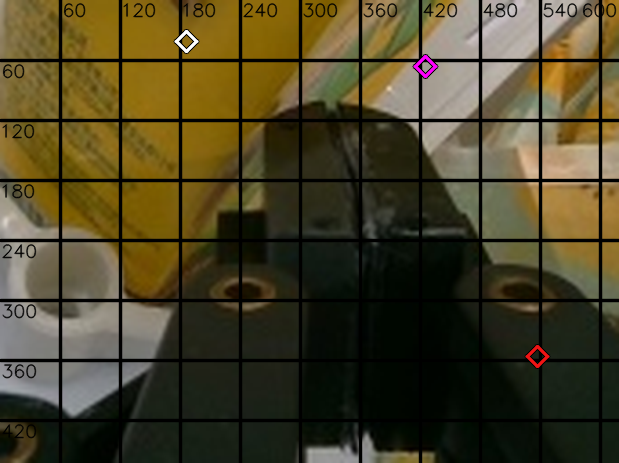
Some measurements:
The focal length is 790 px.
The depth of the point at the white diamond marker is 81 mm.
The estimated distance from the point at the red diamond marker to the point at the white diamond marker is 46 mm.
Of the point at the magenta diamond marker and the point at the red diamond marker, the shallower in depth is the point at the red diamond marker.
